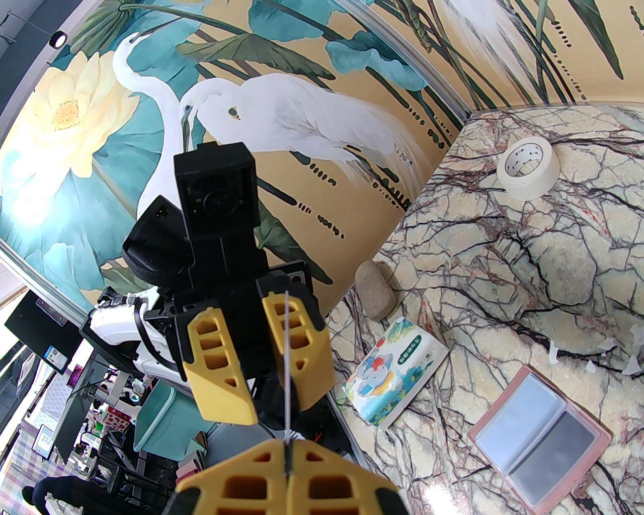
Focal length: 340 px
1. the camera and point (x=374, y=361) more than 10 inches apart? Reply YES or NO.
YES
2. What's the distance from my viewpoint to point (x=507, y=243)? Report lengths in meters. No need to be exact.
Its depth is about 0.42 meters.
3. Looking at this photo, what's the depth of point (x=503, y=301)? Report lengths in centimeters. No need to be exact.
38 centimeters, roughly.
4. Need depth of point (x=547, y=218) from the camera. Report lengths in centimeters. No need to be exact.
37 centimeters.
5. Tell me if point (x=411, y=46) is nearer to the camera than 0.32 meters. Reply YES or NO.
NO
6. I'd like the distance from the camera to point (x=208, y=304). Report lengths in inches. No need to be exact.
Roughly 7 inches.
